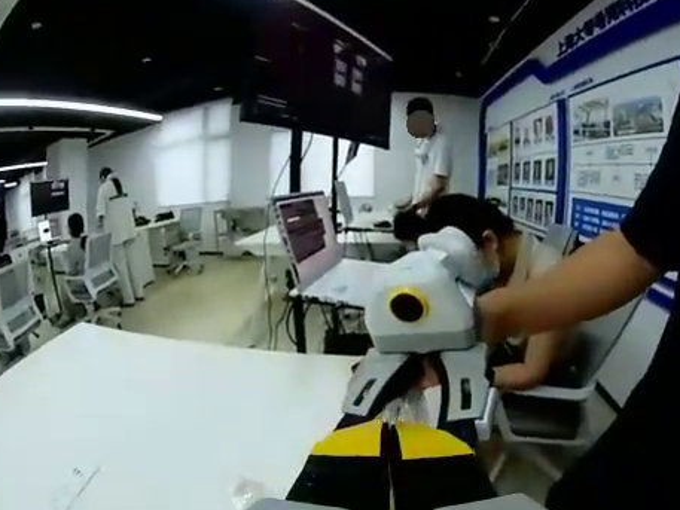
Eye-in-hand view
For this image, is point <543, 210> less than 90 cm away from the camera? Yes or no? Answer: no
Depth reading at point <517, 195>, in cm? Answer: 279 cm
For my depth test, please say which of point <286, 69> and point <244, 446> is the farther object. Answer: point <286, 69>
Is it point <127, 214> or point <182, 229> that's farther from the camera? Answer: point <182, 229>
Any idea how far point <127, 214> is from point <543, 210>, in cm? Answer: 402 cm
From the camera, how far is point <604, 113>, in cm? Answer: 124 cm
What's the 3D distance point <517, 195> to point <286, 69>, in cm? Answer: 290 cm
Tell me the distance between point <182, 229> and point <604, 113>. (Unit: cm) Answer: 504 cm
